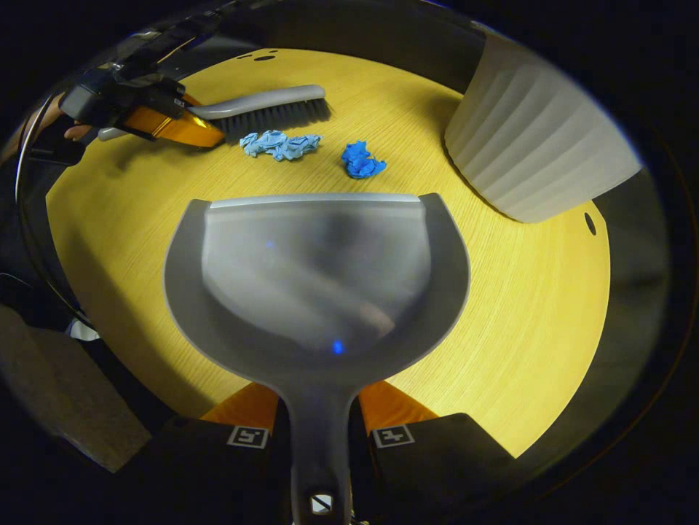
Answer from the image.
Q: depth check: the dustpan near (317, 270) beyond the spot at pixel (368, 168)? True or false?
A: false
Q: Taking 240 mm as the threshold, is the spot at pixel (202, 363) beyond it from the camera? True or false?
A: false
Q: Depth estimate for the spot at pixel (283, 145), please. [millimeters] Tell me briefly.
A: Approximately 205 mm.
Q: What's the camera depth reading for the spot at pixel (416, 216)? [millimeters] Tell me briefly.
A: Roughly 182 mm.
